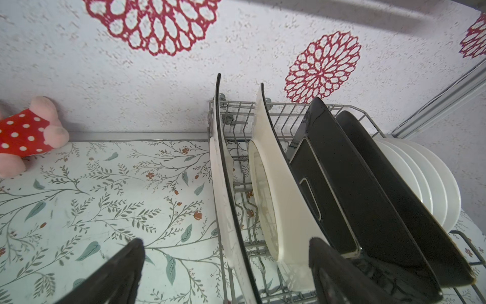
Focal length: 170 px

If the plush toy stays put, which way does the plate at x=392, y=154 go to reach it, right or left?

left

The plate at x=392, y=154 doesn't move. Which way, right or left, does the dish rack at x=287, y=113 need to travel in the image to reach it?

right

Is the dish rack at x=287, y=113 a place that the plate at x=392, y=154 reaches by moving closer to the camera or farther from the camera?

farther

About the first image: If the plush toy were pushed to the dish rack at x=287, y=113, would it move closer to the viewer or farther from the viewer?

farther

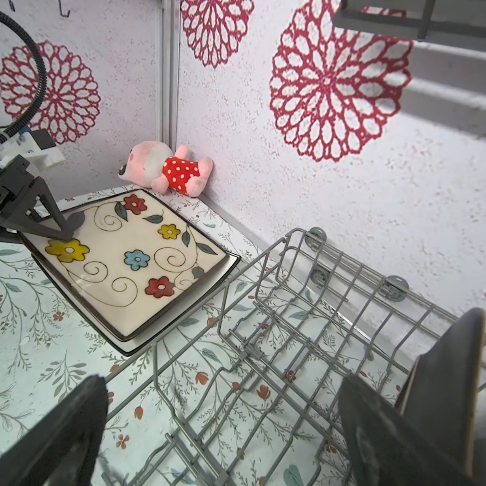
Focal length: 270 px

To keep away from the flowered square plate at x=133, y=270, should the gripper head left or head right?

right

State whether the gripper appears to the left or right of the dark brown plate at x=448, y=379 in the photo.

left

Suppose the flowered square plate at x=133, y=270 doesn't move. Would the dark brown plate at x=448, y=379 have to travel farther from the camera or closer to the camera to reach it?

farther

